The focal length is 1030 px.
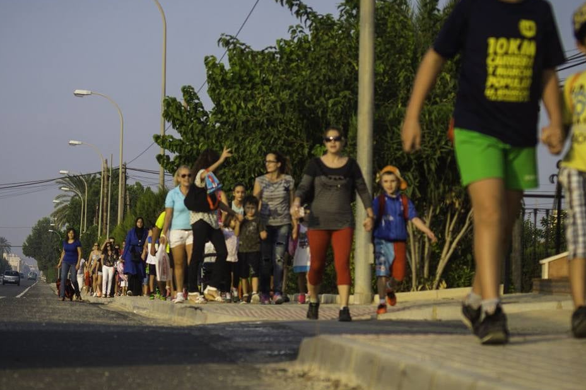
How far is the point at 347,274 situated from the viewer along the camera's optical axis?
31.8 ft

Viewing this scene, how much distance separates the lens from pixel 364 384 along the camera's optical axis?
520 centimetres

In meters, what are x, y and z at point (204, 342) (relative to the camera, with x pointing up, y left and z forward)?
(-1.11, 0.67, 7.71)

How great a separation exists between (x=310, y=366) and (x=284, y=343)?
1498 mm

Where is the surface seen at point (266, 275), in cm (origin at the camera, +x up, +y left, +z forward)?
(-122, 40, 1552)

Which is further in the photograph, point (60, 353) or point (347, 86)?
point (347, 86)

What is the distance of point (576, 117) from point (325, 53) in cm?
1259

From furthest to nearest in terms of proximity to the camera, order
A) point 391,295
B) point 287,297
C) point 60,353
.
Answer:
1. point 287,297
2. point 391,295
3. point 60,353

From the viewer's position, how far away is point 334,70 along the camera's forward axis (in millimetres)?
18656

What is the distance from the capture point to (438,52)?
628 cm

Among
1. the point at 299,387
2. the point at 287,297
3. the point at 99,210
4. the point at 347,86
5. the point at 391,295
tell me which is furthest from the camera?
the point at 99,210

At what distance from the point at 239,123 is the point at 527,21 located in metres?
13.9

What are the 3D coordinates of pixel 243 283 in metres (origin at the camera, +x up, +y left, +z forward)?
(-1.43, 0.80, 16.57)

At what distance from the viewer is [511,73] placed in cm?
607

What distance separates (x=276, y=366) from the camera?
6.33 meters

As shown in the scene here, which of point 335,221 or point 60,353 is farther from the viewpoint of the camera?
point 335,221

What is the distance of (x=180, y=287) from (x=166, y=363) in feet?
28.0

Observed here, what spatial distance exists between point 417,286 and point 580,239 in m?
11.7

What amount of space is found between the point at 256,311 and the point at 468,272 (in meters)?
7.75

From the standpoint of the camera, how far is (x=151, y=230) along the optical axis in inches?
866

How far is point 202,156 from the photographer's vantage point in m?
14.3

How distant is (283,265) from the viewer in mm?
15194

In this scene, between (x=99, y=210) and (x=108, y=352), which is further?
(x=99, y=210)
